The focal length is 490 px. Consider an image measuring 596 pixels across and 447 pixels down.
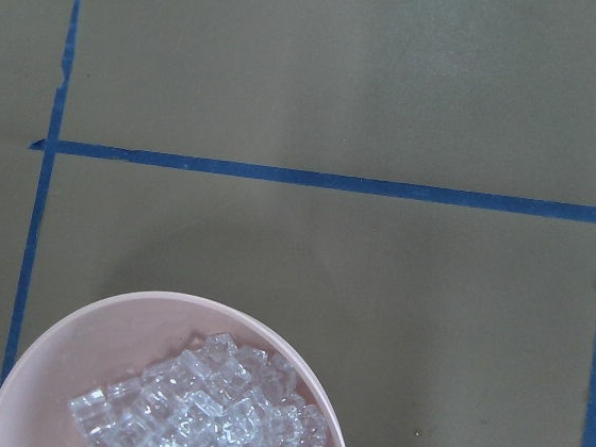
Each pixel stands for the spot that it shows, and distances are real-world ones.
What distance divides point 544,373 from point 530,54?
0.676 ft

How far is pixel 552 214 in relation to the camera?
30.9 cm

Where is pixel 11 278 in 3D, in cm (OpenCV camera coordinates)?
(-22.0, 4.2, 38.5)

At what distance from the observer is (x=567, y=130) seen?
311 millimetres

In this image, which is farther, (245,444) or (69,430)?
(69,430)

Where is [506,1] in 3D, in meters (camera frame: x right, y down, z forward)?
(0.140, -0.150, 0.326)

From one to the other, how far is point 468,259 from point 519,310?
0.04 metres

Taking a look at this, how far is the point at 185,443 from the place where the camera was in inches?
11.41

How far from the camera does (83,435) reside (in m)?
0.32

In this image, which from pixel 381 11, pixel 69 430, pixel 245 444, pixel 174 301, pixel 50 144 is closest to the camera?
pixel 174 301

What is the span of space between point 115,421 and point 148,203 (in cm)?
14.9

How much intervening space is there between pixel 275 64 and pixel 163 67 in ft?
0.28

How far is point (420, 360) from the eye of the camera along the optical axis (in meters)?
0.32

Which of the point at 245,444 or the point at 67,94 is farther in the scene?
the point at 67,94

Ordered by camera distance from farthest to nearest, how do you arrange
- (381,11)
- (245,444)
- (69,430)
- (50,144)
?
(50,144) > (381,11) > (69,430) > (245,444)

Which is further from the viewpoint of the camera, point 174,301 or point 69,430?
point 69,430

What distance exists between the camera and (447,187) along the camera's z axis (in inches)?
12.76

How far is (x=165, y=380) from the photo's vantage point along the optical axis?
310 mm

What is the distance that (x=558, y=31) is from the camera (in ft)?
1.04

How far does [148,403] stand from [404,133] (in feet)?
0.79

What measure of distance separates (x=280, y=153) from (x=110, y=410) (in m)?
0.20

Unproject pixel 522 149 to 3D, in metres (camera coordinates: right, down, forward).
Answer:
(0.146, -0.048, 0.316)

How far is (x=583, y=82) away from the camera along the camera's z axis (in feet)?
1.02
